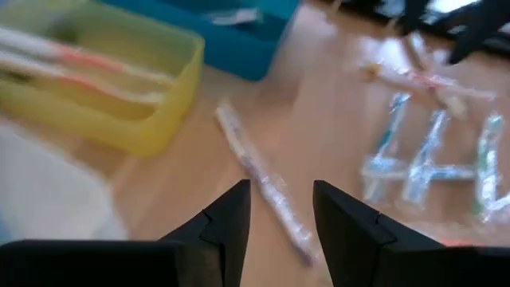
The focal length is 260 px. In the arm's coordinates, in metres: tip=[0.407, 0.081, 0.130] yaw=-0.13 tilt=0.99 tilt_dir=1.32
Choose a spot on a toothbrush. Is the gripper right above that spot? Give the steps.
Toothbrush: at (34, 45)
Where the gripper would land: (241, 261)
Offset right in the picture: about -0.205 m
Offset up in the picture: about 0.165 m
Picture right, in the arm's axes = (cos(yaw), sin(yaw)) = (cos(-0.13), sin(-0.13)) = (0.992, -0.130)
Picture up, in the arm's axes = (-sin(yaw), cos(yaw)) = (0.130, 0.992)
Move = offset right * picture right + offset up * picture up = -0.205 * (0.992, -0.130) + 0.165 * (0.130, 0.992) = (-0.182, 0.190) m
Target = tip + move = (0.407, 0.081) + (-0.182, 0.190) = (0.225, 0.271) m
Length of the move = sqrt((-0.182)^2 + 0.190^2) = 0.263 m
Lined up (within 0.02 m)? 0.263 >= 0.02, so no
